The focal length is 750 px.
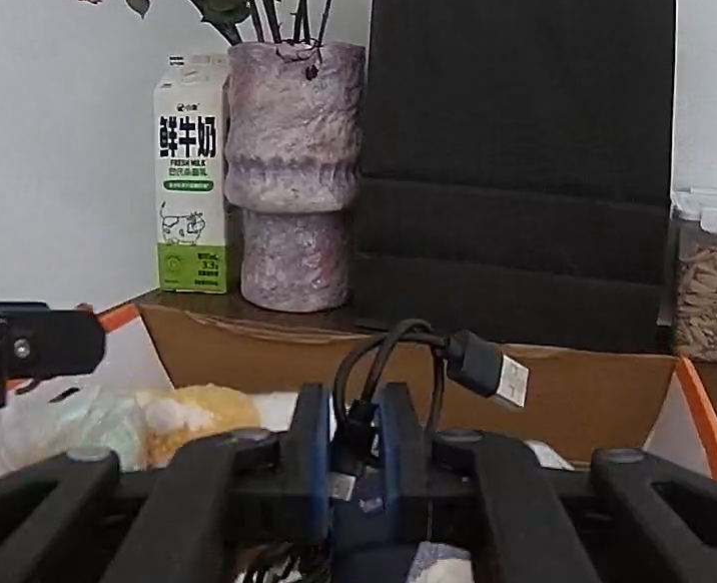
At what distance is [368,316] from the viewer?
0.636 m

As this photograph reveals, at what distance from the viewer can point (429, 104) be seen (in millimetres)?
579

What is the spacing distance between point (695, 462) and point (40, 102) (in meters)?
0.855

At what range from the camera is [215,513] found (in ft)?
0.260

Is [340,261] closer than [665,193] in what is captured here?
No

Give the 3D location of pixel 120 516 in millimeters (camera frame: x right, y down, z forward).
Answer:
(-29, 28, 86)

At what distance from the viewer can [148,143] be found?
2.691 feet

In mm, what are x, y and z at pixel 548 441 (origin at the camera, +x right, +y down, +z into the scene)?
(105, 85, 403)

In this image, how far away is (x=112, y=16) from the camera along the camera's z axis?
796mm

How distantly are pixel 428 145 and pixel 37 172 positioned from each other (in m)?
0.567

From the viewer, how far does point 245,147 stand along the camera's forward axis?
0.637 metres

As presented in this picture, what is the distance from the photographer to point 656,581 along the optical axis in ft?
0.222

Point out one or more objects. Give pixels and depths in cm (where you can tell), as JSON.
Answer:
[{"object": "yellow plush toy", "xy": [201, 414], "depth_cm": 31.5}, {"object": "coiled black USB cable", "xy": [442, 350]}]

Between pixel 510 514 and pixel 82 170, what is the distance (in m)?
0.883

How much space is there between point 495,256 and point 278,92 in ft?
0.739

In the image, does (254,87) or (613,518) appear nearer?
(613,518)

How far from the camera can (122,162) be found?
83.9cm

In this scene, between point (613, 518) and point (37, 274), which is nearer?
point (613, 518)
